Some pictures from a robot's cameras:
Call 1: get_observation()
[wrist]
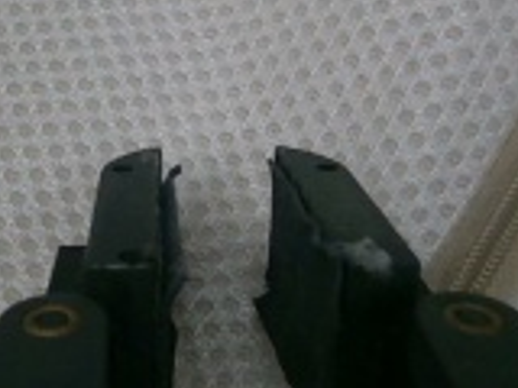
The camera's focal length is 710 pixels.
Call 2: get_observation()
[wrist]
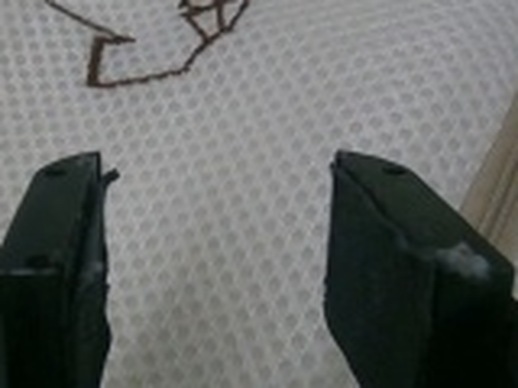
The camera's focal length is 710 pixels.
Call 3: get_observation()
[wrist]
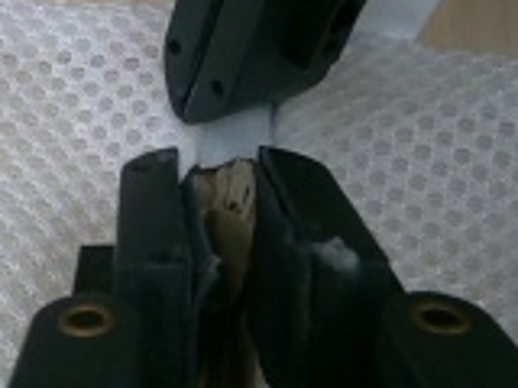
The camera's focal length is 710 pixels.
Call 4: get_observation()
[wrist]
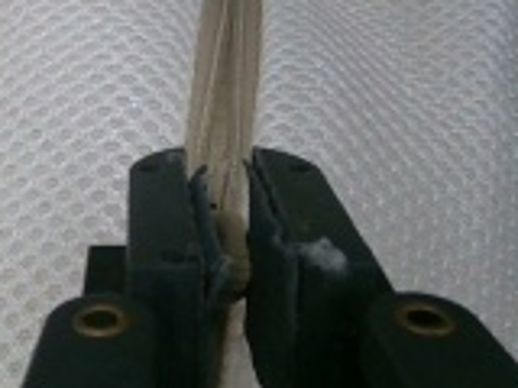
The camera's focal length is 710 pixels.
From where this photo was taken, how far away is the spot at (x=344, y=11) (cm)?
16.3
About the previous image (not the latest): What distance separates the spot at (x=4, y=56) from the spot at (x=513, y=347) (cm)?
9.4
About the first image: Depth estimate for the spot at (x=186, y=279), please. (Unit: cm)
10.5
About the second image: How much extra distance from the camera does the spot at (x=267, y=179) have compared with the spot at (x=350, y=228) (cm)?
6.5
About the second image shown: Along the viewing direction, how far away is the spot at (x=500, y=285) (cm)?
7.3
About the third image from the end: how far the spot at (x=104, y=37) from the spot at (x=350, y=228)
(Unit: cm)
10.6
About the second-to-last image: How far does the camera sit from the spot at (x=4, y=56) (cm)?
11.9
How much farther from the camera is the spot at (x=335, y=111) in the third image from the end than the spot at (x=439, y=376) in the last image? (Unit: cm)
10.1
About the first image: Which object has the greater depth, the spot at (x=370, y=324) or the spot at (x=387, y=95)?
spot at (x=387, y=95)
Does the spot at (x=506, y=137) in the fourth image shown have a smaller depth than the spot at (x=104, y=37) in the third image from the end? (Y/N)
Y
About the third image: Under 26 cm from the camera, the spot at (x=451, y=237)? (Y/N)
Y
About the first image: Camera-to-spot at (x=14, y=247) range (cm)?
10.9
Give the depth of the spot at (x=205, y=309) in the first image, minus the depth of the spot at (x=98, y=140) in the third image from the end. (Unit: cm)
-5.8
